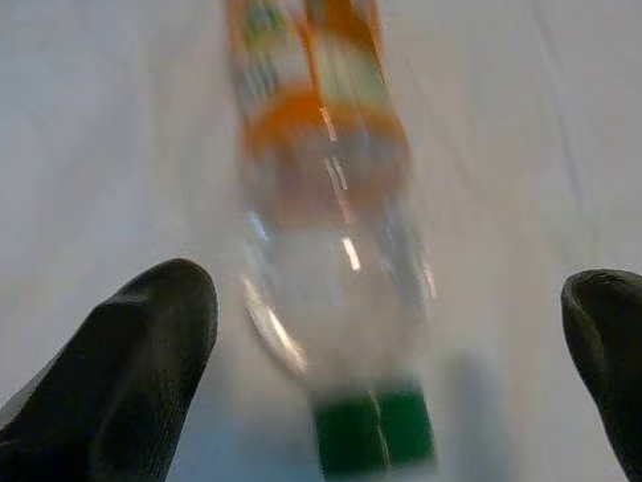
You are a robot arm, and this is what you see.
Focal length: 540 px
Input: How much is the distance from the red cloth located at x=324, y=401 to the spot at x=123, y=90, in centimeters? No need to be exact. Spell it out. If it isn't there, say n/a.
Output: n/a
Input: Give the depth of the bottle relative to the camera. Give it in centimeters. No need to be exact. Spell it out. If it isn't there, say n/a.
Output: eighteen centimetres
